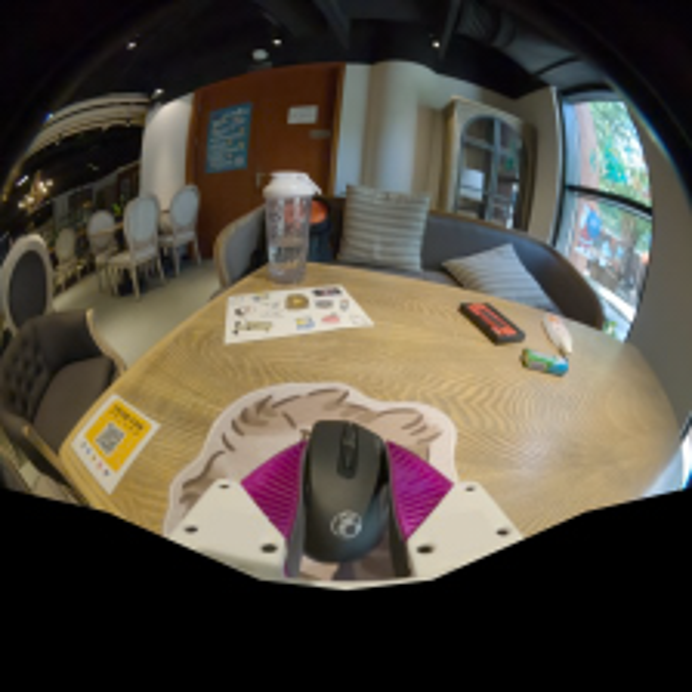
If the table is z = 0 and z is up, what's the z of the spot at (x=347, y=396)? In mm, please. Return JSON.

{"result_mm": 0}

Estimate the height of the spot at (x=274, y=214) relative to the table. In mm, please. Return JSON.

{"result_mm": 141}

